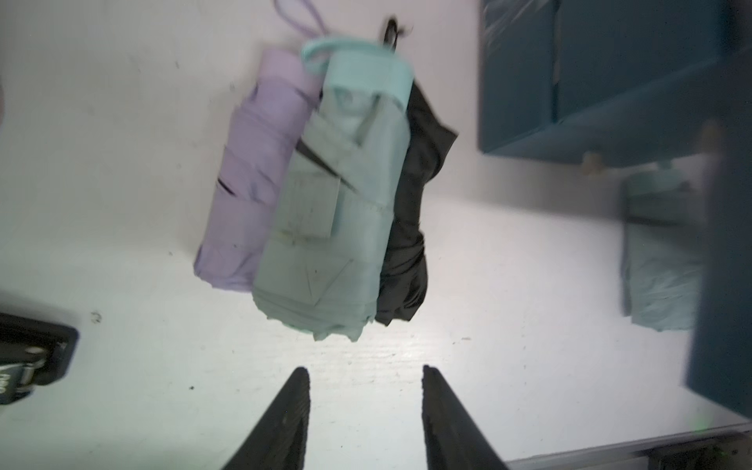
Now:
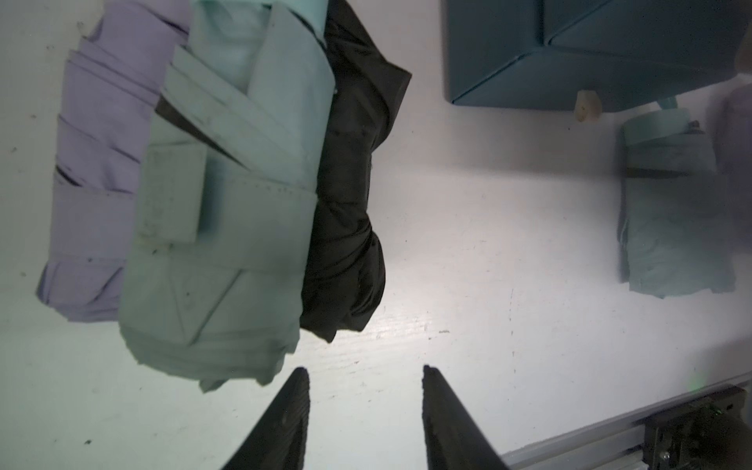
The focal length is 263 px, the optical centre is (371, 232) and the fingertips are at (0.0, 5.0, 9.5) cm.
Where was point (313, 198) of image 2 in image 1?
[392, 217]
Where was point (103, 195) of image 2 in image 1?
[248, 203]
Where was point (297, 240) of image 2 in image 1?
[381, 245]
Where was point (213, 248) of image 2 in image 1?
[334, 243]
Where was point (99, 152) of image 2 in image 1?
[250, 174]
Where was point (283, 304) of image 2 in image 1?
[369, 287]
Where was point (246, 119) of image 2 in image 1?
[360, 163]
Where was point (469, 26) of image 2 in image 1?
[500, 101]
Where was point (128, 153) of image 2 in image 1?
[268, 177]
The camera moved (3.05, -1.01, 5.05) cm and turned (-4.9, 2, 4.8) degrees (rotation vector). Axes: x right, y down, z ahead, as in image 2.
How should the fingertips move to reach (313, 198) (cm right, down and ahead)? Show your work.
Match in image 1: (392, 217)
Lens distortion: small
Without the rotation = (392, 217) rotated by (4.9, -2, -4.8) degrees = (381, 193)
Parallax in x = 381 - 313 = 68 px
Pixels from centre = 381 - 371 = 10 px
Depth = (focal length · move right - pixels from centre · move ahead) / parallax = (263 · 3.05 - 10 · 5.05) / 68 = (802.15 - 50.5) / 68 = 751.65 / 68 = 11.1 cm
Right of the camera = (x - centre x) · depth / focal length = (313 - 371) · 11.1 / 263 = -2.4 cm
Down from the camera = (y - centre y) · depth / focal length = (198 - 232) · 11.1 / 263 = -1.4 cm
From the fingertips = (right, down, depth) - fingertips = (-2.4, -1.4, 11.1) - (0.0, 5.0, 9.5) = (-2.4, -6.4, 1.6) cm
Between the fingers? no
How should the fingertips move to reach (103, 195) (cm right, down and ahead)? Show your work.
Match in image 1: (248, 203)
Lens distortion: small
Without the rotation = (248, 203) rotated by (4.9, -2, -4.8) degrees = (232, 190)
Parallax in x = 232 - 103 = 129 px
Pixels from centre = 232 - 371 = -139 px
Depth = (focal length · move right - pixels from centre · move ahead) / parallax = (263 · 3.05 - (-139) · 5.05) / 129 = (802.15 - (-701.95)) / 129 = 1504.1 / 129 = 11.7 cm
Right of the camera = (x - centre x) · depth / focal length = (103 - 371) · 11.7 / 263 = -11.9 cm
Down from the camera = (y - centre y) · depth / focal length = (195 - 232) · 11.7 / 263 = -1.6 cm
From the fingertips = (right, down, depth) - fingertips = (-11.9, -1.6, 11.7) - (0.0, 5.0, 9.5) = (-11.9, -6.6, 2.2) cm
Between the fingers? no
